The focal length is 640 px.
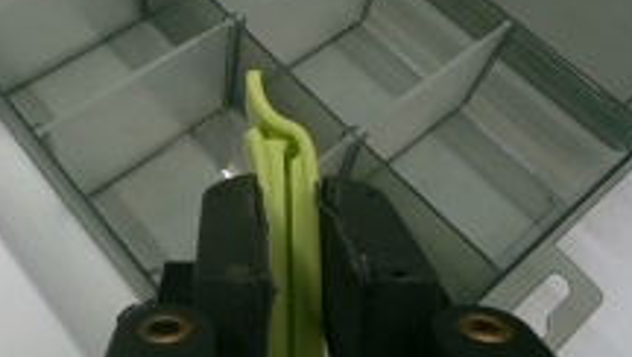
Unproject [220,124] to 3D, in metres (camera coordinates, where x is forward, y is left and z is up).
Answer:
(0.206, 0.032, 0.018)

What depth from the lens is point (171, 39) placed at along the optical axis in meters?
0.217

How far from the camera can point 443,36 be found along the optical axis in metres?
0.241

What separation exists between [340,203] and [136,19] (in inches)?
6.31

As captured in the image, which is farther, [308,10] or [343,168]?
[308,10]

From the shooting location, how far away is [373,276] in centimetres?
7.0

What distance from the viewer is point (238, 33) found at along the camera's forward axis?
176 mm

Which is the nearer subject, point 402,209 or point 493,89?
point 402,209

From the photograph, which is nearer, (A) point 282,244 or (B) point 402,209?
(A) point 282,244

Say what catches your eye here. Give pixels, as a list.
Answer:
- thin yellow-green strip (285, 282)

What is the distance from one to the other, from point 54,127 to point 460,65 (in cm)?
11.2

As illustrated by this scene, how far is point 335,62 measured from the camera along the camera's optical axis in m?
0.227

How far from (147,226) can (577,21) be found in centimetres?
17.8

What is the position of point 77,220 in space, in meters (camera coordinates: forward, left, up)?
(0.183, 0.071, -0.013)

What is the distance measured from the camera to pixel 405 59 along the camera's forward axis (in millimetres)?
232

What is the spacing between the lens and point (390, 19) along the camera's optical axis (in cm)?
24.0

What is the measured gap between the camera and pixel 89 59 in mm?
211

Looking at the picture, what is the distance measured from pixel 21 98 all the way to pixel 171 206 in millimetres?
64
